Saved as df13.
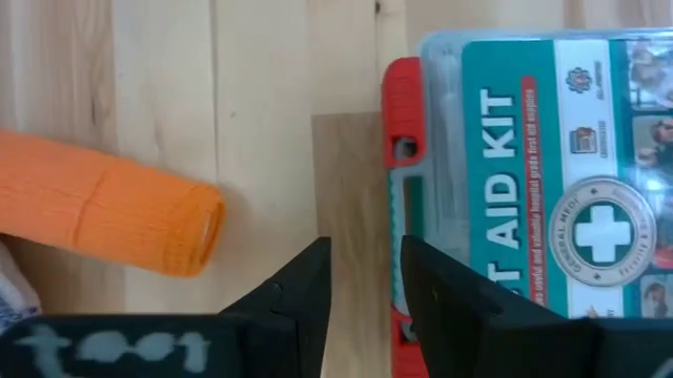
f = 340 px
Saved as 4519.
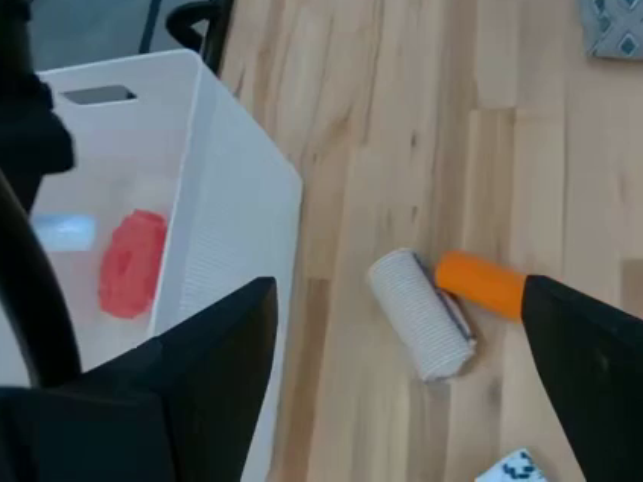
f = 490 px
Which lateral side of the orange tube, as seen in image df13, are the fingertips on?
Right
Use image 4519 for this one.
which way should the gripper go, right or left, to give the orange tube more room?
Left
